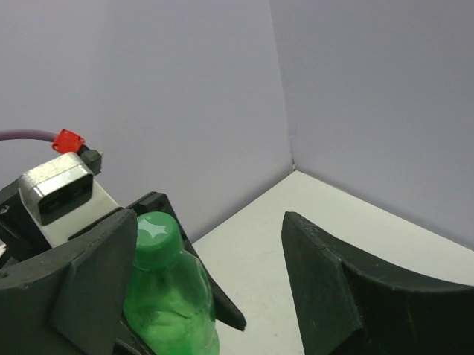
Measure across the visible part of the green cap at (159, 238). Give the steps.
Actual size ~ 3.2 cm
Opposite edges: (157, 268), (161, 212)
Size in pixels = sqrt((161 - 157)**2 + (268 - 212)**2) = 56 px
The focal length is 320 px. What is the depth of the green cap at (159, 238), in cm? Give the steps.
Distance from the camera = focal length * actual size / size in pixels = 320 * 3.2 / 56 = 18.3 cm
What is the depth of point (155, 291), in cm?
19.1
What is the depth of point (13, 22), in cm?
54.3
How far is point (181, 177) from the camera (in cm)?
85.8
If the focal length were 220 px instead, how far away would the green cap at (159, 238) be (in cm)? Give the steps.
Distance from the camera = focal length * actual size / size in pixels = 220 * 3.2 / 56 = 12.6 cm
